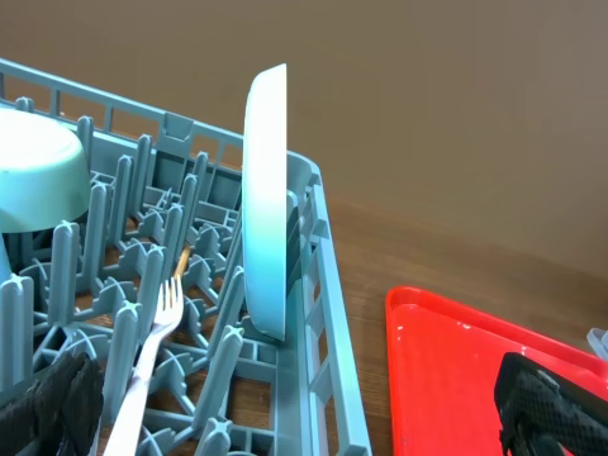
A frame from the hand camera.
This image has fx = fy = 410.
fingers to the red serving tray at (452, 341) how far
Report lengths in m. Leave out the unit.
0.371
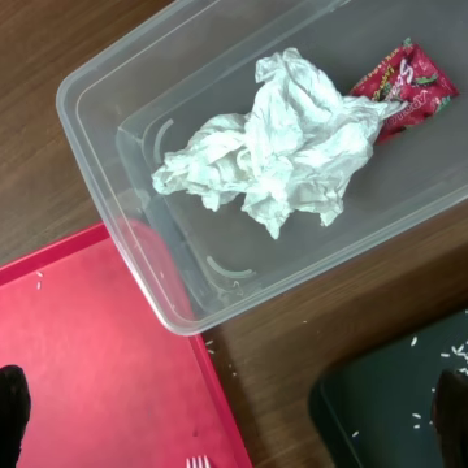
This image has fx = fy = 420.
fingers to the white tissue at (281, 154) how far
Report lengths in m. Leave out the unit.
0.232
